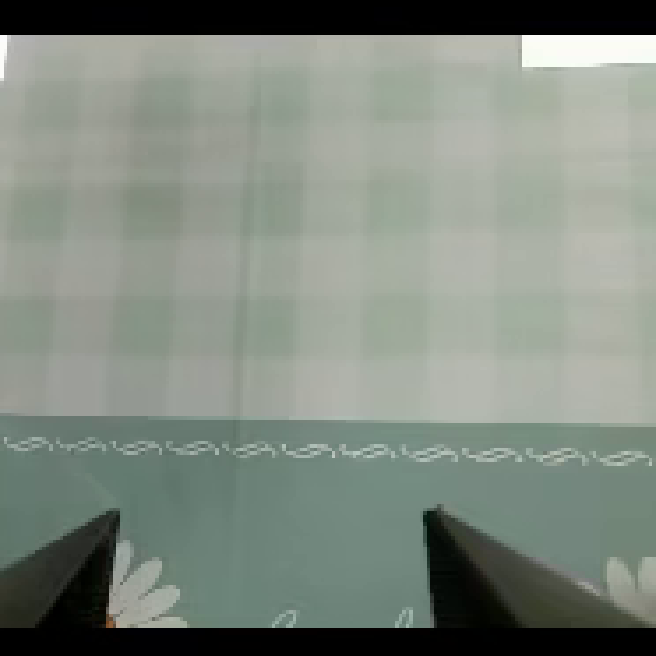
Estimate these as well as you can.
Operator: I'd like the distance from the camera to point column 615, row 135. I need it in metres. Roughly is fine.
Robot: It's roughly 0.52 metres from the lens.
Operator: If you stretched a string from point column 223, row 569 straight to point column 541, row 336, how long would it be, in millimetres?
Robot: My estimate is 231 millimetres.
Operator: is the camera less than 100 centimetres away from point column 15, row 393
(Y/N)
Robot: Y
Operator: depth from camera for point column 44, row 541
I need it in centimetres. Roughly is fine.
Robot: 47 centimetres from the camera.
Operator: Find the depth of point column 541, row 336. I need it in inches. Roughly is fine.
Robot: Close to 19 inches.
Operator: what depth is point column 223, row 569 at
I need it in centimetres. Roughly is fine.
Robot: 46 centimetres, roughly.
